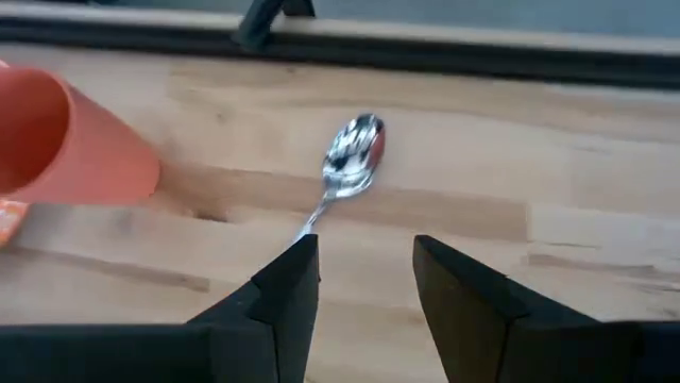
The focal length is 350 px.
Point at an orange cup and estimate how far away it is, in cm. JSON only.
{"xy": [77, 160], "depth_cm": 19.7}
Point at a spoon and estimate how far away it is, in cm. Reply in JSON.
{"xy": [357, 147], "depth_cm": 26.9}
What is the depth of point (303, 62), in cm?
29.1
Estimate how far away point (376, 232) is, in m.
0.26
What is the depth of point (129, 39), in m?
0.30
